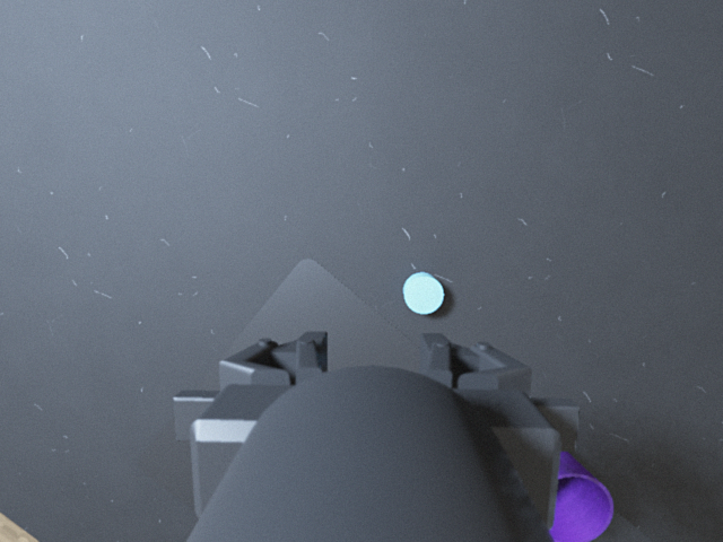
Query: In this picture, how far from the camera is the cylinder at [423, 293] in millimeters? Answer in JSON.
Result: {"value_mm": 377}
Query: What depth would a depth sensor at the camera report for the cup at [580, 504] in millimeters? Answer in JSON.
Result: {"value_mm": 375}
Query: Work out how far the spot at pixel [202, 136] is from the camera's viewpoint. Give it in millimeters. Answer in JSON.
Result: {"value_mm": 382}
